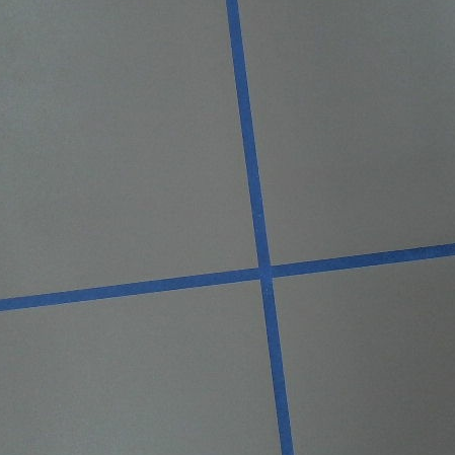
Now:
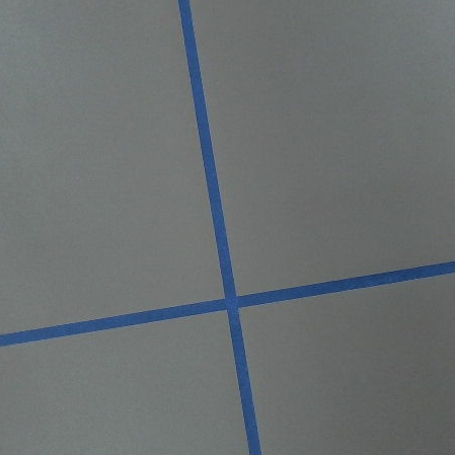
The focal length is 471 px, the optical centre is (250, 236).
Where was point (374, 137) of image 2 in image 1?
[422, 104]
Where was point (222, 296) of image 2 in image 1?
[255, 265]
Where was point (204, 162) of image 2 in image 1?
[241, 125]
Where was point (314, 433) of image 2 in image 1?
[346, 409]
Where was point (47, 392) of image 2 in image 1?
[71, 357]
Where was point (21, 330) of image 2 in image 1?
[46, 293]
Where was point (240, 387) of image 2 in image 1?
[271, 359]
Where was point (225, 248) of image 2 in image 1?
[260, 216]
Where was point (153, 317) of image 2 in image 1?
[183, 284]
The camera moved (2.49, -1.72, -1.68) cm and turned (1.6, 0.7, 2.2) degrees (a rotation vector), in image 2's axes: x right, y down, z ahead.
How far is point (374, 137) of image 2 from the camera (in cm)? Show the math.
In image 1: (422, 104)
Lens distortion: small
With the camera's turn undone = (422, 104) rotated by (-1.6, -0.7, -2.2) degrees = (409, 112)
Disparity in x = 409 - 374 = 35 px
Pixels from centre = 409 - 250 = 159 px
Depth = (focal length * move right - pixels from centre * move ahead) / disparity = (471 * 2.49 - 159 * (-1.68)) / 35 = (1172.79 - (-267.12)) / 35 = 1439.91 / 35 = 41.1 cm
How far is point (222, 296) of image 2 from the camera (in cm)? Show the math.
In image 1: (255, 265)
Lens distortion: small
With the camera's turn undone = (255, 265) rotated by (-1.6, -0.7, -2.2) degrees = (251, 278)
Disparity in x = 251 - 222 = 29 px
Pixels from centre = 251 - 250 = 1 px
Depth = (focal length * move right - pixels from centre * move ahead) / disparity = (471 * 2.49 - 1 * (-1.68)) / 29 = (1172.79 - (-1.68)) / 29 = 1174.47 / 29 = 40.5 cm
